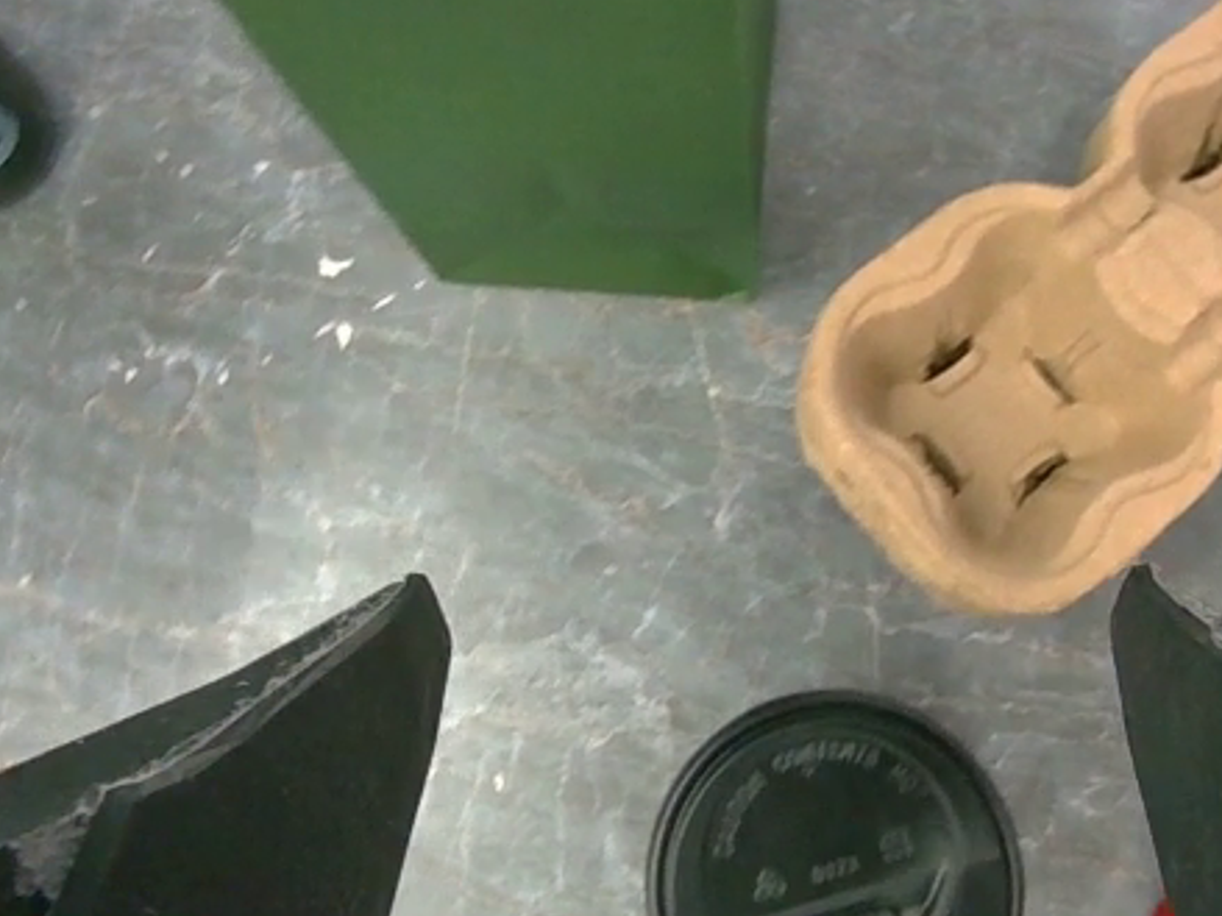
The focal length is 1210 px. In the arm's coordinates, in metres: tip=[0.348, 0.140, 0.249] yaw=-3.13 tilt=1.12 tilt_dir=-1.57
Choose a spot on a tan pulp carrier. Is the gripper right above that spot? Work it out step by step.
Tan pulp carrier: at (1162, 288)
Going straight down, the gripper lands at: (770, 701)
Offset right in the picture ≈ 0.106 m
Offset up in the picture ≈ 0.107 m
Picture right, in the arm's axes = (cos(yaw), sin(yaw)) = (cos(-3.13), sin(-3.13)) = (-1.000, -0.012)
Picture up, in the arm's axes = (-sin(yaw), cos(yaw)) = (0.012, -1.000)
Move = offset right × picture right + offset up × picture up = 0.106 × (-1.000, -0.012) + 0.107 × (0.012, -1.000) = (-0.105, -0.108) m
New position = tip + move = (0.348, 0.140) + (-0.105, -0.108) = (0.243, 0.032) m
Distance to move = √((-0.105)² + (-0.108)²) = 0.151 m
Lined up (within 0.02 m)? 0.151 ≥ 0.02, so no
